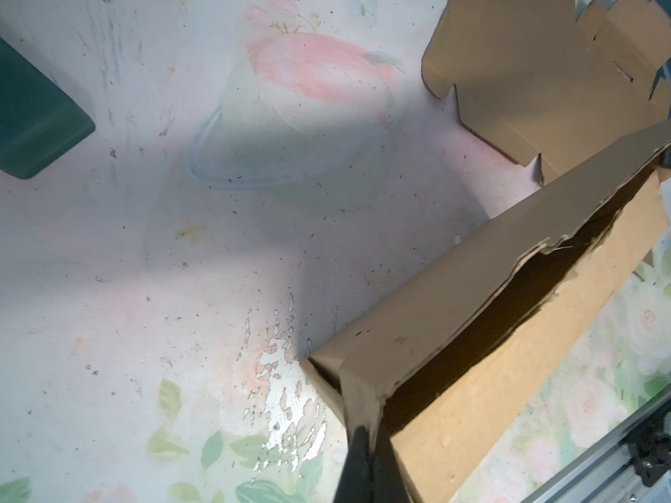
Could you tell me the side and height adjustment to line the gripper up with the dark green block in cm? 23.1 cm left, 9.0 cm up
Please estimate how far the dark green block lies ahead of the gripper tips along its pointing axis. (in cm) About 17.7 cm
